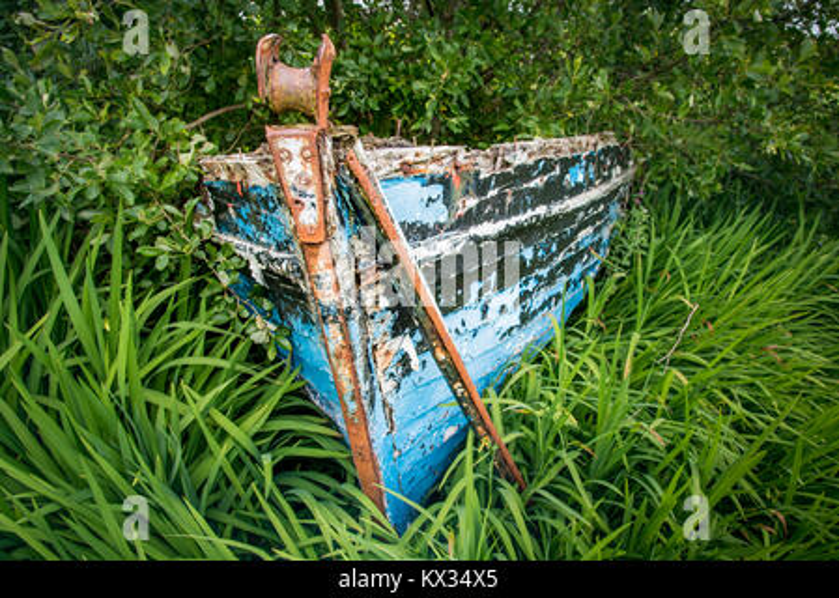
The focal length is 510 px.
The spot at column 380, row 447 has a depth from the camera of 5.9 ft.
Ranking the spot at column 169, row 14 and the rusted iron bar at column 312, row 227 by depth, the farther comes out as the spot at column 169, row 14.
Between the spot at column 232, row 255 and the spot at column 352, row 245, the one lying at greater depth is the spot at column 232, row 255.
